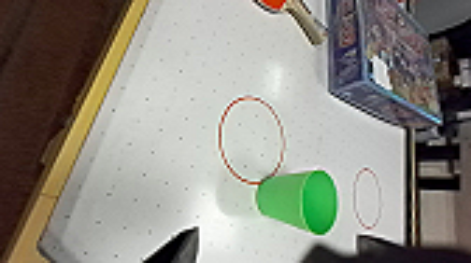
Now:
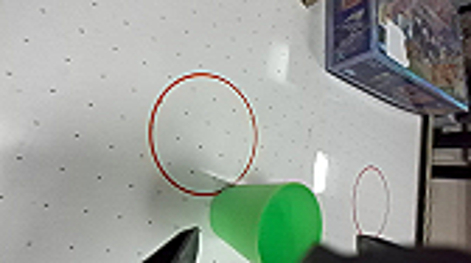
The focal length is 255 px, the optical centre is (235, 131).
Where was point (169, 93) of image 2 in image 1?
[230, 111]
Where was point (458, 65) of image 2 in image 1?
[431, 87]
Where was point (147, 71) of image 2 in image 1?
[216, 95]
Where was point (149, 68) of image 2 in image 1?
[218, 93]
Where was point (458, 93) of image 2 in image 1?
[431, 109]
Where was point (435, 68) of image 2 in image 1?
[412, 90]
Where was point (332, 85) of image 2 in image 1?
[334, 104]
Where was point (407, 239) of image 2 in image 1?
[399, 231]
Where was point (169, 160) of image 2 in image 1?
[231, 157]
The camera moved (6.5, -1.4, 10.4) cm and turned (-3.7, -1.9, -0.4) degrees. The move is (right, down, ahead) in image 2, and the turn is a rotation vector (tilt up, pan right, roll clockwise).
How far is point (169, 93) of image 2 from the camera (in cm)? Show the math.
Same point in image 1: (230, 111)
Lens distortion: small
Without the rotation = (230, 111) rotated by (3.7, 1.9, 0.4) degrees = (239, 94)
Disparity in x = 239 - 169 = 70 px
Pixels from centre = 239 - 235 = 4 px
Depth = (focal length * move right - pixels from centre * move ahead) / disparity = (255 * 6.5 - 4 * 10.4) / 70 = (1657.5 - 41.6) / 70 = 1615.9 / 70 = 23.1 cm
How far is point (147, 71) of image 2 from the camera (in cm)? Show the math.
Same point in image 1: (216, 95)
Lens distortion: small
Without the rotation = (216, 95) rotated by (3.7, 1.9, 0.4) degrees = (225, 78)
Disparity in x = 225 - 147 = 78 px
Pixels from centre = 225 - 235 = -10 px
Depth = (focal length * move right - pixels from centre * move ahead) / disparity = (255 * 6.5 - (-10) * 10.4) / 78 = (1657.5 - (-104)) / 78 = 1761.5 / 78 = 22.6 cm
